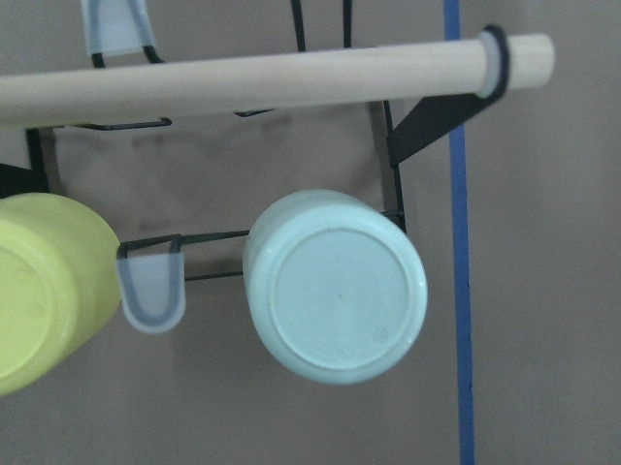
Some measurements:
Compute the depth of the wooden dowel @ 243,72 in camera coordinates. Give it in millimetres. 119
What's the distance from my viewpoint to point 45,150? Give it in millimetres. 294
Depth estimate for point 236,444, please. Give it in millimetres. 303
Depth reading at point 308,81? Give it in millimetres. 120
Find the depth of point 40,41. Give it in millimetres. 292
